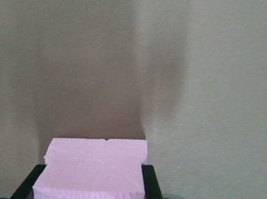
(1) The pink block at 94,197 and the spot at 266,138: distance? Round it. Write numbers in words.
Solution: Five inches.
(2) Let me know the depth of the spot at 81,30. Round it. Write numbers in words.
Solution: Seven inches.
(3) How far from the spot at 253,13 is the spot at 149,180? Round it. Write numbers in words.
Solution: Four inches.
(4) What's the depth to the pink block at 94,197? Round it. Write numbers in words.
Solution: Five inches.
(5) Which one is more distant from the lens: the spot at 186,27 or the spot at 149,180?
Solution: The spot at 186,27.
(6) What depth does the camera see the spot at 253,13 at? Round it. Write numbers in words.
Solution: Seven inches.
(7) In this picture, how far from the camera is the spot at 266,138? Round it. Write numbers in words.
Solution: Eight inches.
